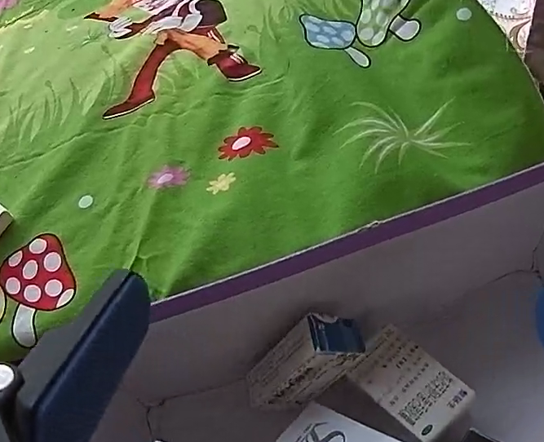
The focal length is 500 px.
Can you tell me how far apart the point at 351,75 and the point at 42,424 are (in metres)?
0.277

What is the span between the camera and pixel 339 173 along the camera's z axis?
26.7 centimetres

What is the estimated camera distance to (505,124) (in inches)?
10.29

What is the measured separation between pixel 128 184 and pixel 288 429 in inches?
6.67

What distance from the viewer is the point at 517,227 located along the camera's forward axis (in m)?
0.273

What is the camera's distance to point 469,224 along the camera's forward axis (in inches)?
9.92

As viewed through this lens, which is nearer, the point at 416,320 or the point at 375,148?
the point at 375,148

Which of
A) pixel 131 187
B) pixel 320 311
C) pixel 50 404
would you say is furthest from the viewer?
pixel 131 187

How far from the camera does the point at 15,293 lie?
0.264 metres

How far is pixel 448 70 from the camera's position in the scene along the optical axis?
283mm

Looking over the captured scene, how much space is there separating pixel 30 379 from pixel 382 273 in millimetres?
208

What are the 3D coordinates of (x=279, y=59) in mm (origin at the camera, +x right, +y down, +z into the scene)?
(4, -114, 342)

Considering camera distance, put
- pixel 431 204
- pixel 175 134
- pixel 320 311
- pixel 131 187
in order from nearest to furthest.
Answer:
pixel 431 204 → pixel 320 311 → pixel 131 187 → pixel 175 134

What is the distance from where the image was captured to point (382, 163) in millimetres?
260

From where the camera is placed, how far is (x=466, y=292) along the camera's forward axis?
31.7cm

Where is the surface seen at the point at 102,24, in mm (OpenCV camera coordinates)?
(-172, -183, 446)

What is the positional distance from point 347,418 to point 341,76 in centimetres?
20.2

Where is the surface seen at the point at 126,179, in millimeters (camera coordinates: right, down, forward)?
(-90, -23, 301)

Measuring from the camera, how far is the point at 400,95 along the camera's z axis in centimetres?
30.1

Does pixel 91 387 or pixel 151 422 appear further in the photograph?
pixel 151 422

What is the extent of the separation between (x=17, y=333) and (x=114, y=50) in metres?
0.265

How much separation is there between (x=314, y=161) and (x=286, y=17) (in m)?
0.132
